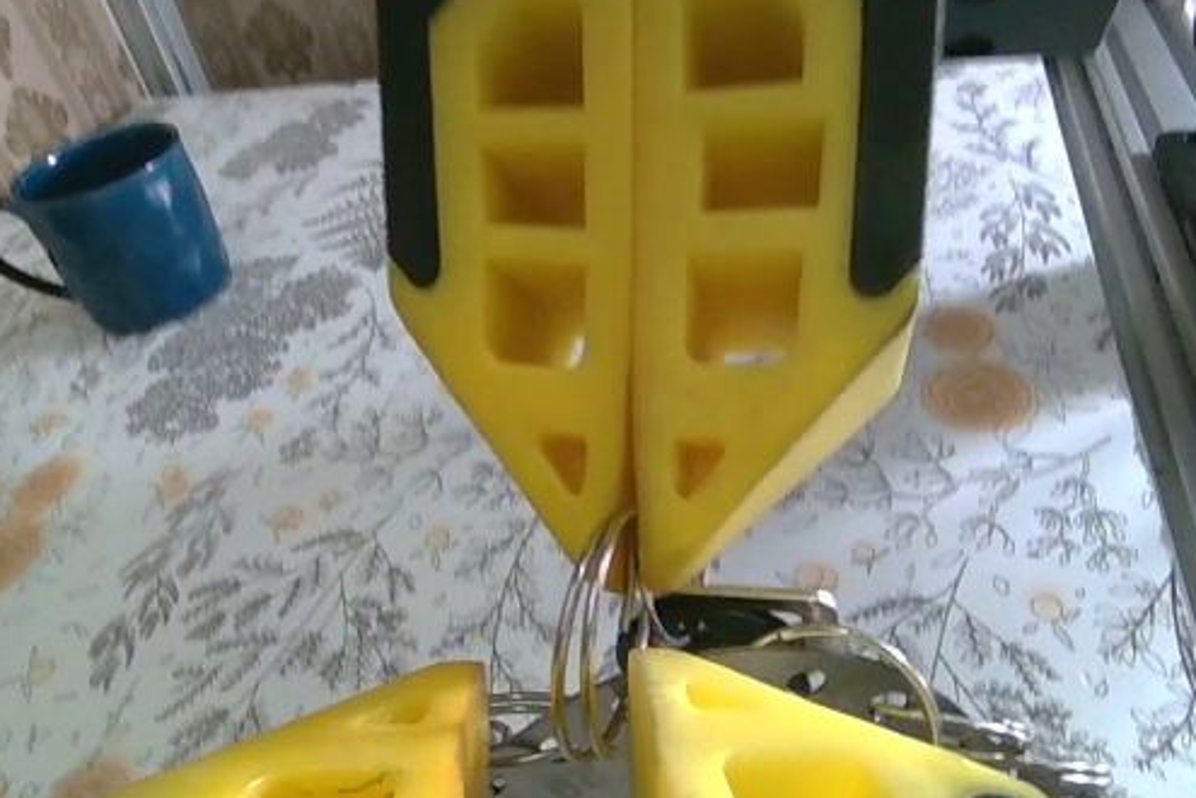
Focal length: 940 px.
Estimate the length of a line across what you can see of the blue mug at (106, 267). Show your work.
Physical span ≈ 11.0 cm
Edges: (59, 149), (133, 333)
Span in pixels = √((133 - 59)² + (333 - 149)²) = 198 px
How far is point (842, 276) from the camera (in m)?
0.082
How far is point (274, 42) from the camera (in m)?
0.818
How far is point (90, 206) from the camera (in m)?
0.452
